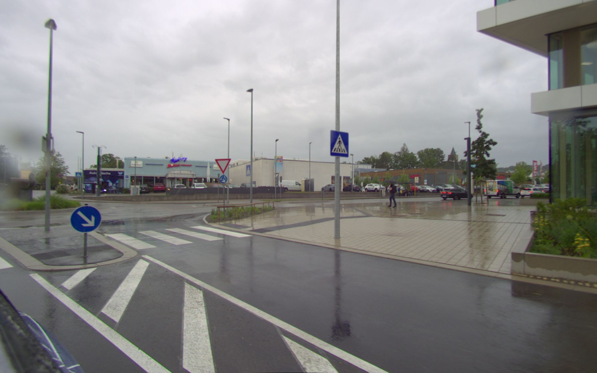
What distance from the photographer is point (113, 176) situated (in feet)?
191

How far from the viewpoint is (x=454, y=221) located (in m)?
11.0

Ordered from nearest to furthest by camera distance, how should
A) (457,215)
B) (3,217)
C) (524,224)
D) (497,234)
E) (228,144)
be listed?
(497,234)
(524,224)
(457,215)
(3,217)
(228,144)

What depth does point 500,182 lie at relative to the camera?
4318 centimetres

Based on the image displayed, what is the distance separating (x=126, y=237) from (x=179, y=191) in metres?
31.6

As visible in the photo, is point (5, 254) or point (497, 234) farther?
point (497, 234)

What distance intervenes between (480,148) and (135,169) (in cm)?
5307

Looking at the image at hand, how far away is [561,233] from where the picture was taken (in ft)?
24.9

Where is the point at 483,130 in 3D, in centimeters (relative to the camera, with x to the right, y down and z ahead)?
(1522, -431, 2489)

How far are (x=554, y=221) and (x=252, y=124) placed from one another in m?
16.7

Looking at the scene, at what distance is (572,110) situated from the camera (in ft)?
53.3

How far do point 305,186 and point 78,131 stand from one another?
3168cm

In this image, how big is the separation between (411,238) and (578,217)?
4156 mm

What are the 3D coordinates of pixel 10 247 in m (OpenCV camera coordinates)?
(-7.40, 1.57, 8.10)

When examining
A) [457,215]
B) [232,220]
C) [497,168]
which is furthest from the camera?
[497,168]

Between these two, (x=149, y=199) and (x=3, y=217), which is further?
(x=149, y=199)

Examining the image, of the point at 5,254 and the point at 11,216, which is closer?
the point at 5,254

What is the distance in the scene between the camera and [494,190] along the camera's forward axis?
141 feet

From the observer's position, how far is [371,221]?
11.9m

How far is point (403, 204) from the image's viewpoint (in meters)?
55.8

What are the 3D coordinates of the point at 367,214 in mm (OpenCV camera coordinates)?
(3392, 1310, 14298)

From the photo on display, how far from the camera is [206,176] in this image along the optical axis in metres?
60.9

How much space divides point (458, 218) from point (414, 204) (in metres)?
48.0
